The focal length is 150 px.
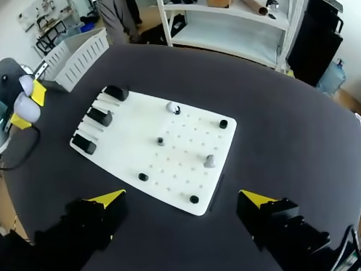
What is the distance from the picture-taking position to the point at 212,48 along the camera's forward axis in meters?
1.28

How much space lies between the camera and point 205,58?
0.33 m

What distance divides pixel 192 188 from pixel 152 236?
0.10 m

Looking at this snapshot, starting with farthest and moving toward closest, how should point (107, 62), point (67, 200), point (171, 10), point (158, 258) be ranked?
point (171, 10), point (107, 62), point (67, 200), point (158, 258)

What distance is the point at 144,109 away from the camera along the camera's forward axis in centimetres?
27.4

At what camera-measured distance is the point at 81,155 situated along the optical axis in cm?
25.9

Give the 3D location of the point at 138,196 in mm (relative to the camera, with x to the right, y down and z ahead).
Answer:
(-65, 92, 214)

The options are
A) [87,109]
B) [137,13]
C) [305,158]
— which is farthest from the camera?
[137,13]

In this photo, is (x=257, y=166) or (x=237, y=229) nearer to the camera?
(x=237, y=229)

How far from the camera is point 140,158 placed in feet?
0.77

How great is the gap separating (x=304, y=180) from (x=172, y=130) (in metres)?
0.24

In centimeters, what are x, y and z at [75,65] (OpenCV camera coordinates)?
(-31.2, -21.0, 34.3)

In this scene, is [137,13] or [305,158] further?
[137,13]

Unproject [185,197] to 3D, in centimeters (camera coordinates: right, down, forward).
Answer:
(0.6, 8.6, 20.0)

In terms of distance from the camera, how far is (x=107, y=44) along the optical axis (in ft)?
1.38

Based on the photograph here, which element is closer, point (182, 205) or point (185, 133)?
point (182, 205)

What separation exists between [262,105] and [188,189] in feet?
0.65

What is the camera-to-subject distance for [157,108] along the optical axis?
0.27m

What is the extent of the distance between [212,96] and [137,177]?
7.45 inches

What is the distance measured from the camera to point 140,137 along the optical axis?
0.25 meters

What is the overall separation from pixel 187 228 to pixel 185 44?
1612 millimetres

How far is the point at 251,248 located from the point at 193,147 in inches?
7.04

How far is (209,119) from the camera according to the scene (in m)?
0.25
